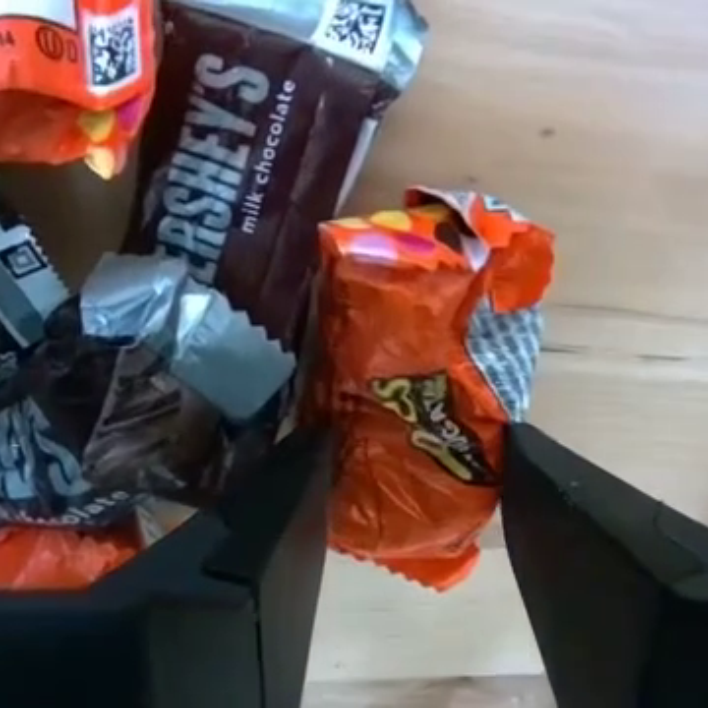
- For the brown bar to end up at the orange-wrapped candy at (x=419, y=425), does it shift right or left?
A) left
B) right
- B
- What's the sideways direction that gets the gripper clear of the orange candy at (x=351, y=490)?
A) right
B) left
- A
- Based on this camera view, which vertical direction (down or up) increases the gripper's clearance from the orange-wrapped candy at (x=419, y=425)?
A) down
B) up
- A
- To get the orange-wrapped candy at (x=419, y=425) onto the brown bar, is the required image direction down or up?
A) up
B) down
- A
